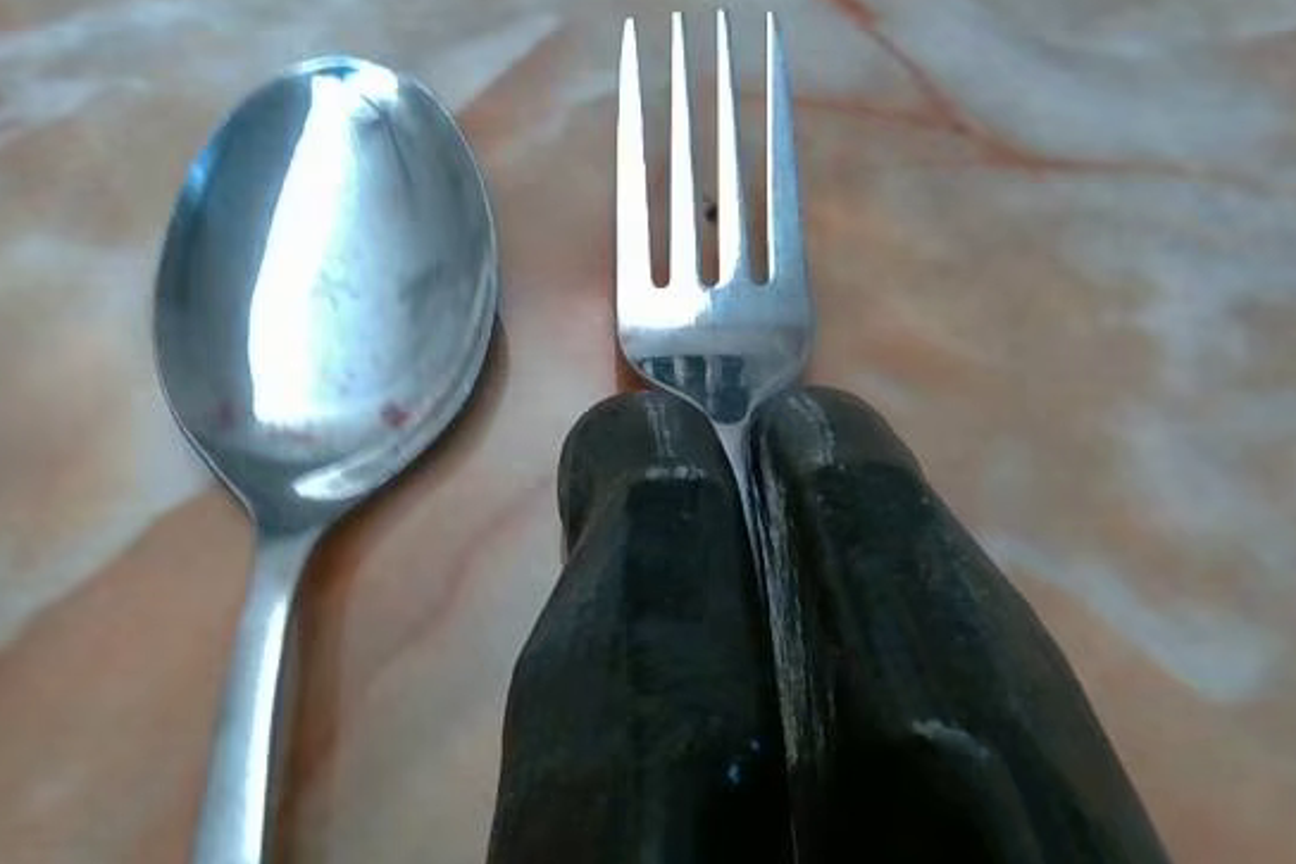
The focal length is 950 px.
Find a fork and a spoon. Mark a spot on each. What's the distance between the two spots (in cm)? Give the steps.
Fork: pixel (723, 343), depth ≈ 12.2 cm
Spoon: pixel (327, 293), depth ≈ 11.0 cm
Offset across the image ≈ 4.8 cm
Depth offset = 12.2 − 11.0 = 1.2 cm
Straight-line distance = √(offset across the image² + depth offset²) = √(4.8² + 1.2²) = 4.9 cm
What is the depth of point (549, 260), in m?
0.125
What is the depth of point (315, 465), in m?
0.105
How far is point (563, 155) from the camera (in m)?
0.137
